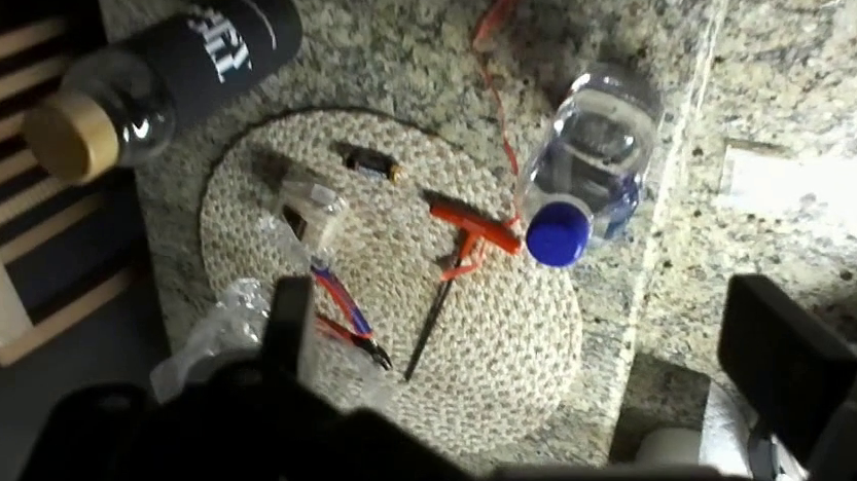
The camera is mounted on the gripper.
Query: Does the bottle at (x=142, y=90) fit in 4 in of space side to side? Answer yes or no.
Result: Yes.
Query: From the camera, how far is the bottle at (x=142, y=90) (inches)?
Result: I'd say 17.8 in.
